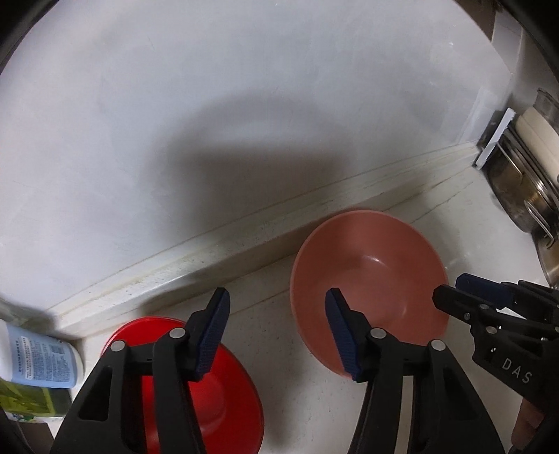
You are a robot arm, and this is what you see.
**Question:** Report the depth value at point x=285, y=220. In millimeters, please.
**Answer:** 166

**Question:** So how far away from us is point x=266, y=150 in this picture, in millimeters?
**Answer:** 111

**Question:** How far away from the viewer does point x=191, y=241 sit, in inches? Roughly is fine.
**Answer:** 6

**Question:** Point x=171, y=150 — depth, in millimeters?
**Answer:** 84

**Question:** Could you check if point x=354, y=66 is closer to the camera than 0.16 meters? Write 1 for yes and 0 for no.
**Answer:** 1

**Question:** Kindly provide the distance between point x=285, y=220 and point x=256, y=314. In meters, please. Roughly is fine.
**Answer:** 0.08

